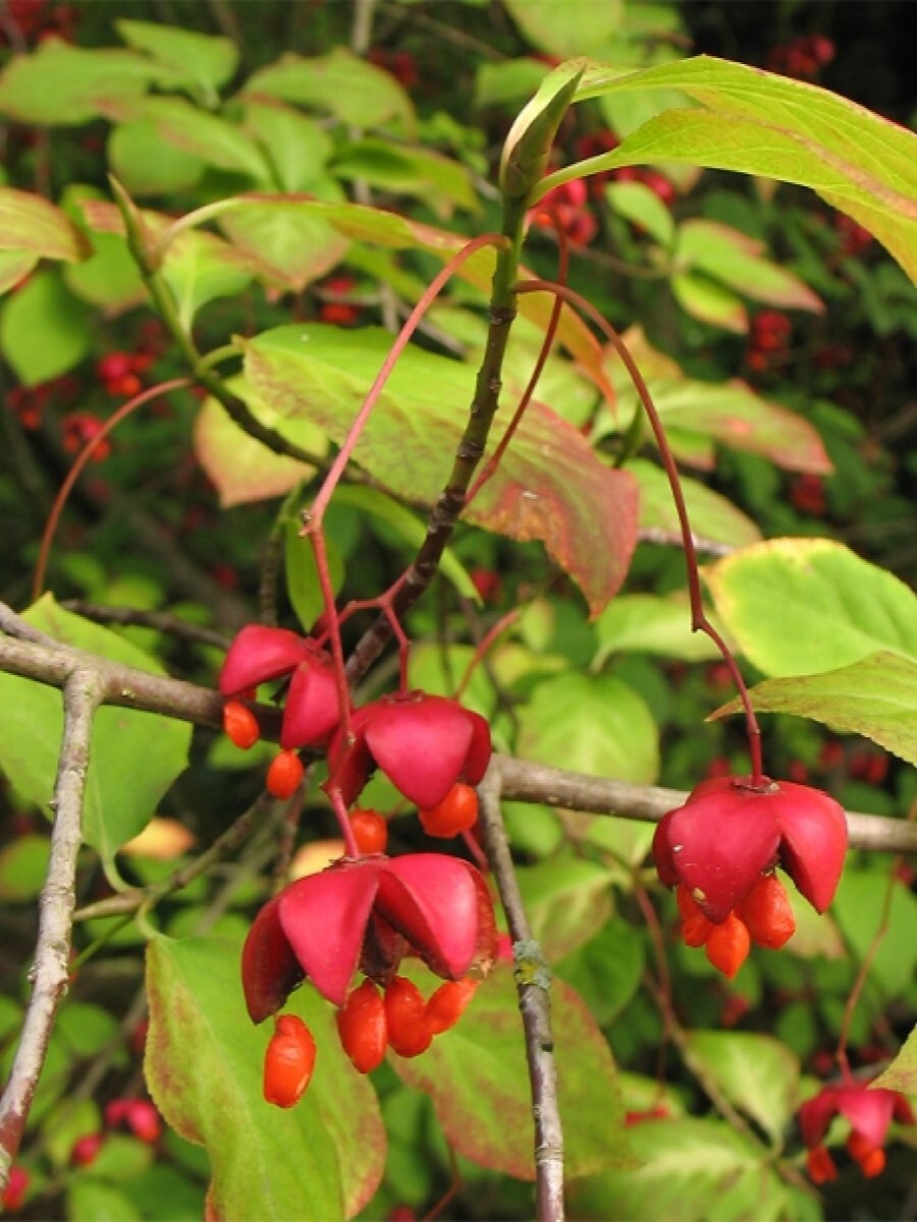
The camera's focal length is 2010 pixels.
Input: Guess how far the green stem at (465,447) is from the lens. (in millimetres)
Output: I'd say 186 mm.
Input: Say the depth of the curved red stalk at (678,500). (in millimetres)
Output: About 183 mm.
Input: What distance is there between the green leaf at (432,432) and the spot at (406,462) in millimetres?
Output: Best guess: 7 mm.
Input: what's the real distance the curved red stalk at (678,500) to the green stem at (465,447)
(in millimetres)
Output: Around 20 mm.
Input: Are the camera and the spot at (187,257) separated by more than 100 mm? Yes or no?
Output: Yes.
